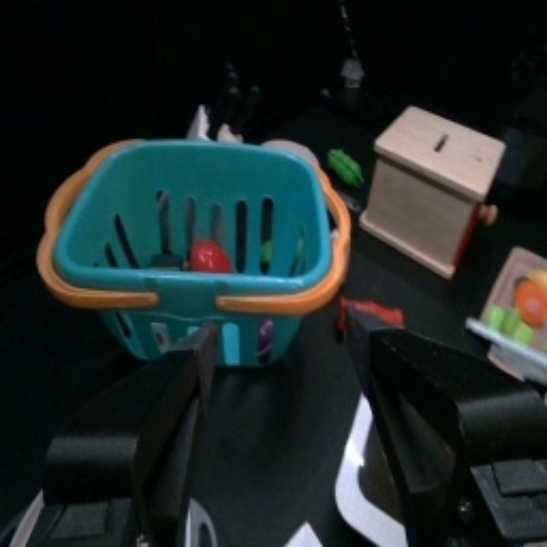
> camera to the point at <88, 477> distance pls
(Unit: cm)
6.9 centimetres
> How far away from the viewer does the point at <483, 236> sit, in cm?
52.8 centimetres
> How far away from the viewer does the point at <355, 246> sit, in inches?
19.6 inches
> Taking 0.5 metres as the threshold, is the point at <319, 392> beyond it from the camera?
No
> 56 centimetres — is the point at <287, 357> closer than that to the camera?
Yes
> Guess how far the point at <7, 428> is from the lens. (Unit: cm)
31.5 centimetres
